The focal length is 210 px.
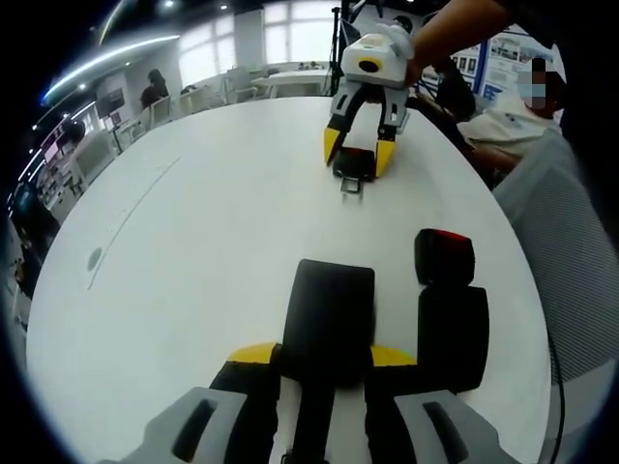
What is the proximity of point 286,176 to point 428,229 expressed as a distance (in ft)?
0.575

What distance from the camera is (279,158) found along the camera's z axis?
0.894 feet

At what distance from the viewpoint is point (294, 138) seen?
316mm

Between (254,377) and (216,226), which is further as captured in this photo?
(216,226)

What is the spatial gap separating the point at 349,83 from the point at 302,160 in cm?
13.3

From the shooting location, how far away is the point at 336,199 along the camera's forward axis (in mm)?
212

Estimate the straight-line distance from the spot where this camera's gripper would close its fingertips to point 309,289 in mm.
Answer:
35

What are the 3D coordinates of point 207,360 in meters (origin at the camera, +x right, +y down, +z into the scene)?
(-0.080, 0.081, 0.115)

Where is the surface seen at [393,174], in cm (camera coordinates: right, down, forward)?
(9.8, -9.7, 24.5)

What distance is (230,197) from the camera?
220 millimetres

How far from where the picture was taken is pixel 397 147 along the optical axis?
30.2 centimetres

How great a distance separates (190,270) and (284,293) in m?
0.094

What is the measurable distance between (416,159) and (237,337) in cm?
33.1

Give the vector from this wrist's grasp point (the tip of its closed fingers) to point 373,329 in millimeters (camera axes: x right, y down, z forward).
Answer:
(35, -2, 16)

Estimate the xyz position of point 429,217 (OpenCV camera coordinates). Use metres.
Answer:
(0.121, -0.034, 0.198)

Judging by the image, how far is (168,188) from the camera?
9.67 inches

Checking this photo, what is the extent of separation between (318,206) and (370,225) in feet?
0.186

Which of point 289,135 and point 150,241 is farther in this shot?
point 289,135

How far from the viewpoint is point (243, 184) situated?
235 mm

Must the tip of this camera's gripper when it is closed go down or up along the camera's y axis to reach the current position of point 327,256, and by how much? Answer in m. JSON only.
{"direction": "up", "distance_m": 0.051}

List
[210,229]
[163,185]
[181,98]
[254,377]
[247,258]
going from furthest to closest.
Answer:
[181,98]
[163,185]
[210,229]
[247,258]
[254,377]

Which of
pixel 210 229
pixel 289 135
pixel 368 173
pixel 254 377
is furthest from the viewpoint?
pixel 289 135

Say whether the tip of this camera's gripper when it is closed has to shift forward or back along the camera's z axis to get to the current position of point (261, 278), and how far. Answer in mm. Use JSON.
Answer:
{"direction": "forward", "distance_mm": 41}

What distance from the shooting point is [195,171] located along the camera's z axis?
269mm

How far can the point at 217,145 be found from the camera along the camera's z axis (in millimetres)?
325

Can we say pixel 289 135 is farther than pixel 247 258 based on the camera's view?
Yes

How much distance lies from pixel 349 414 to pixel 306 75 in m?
2.045
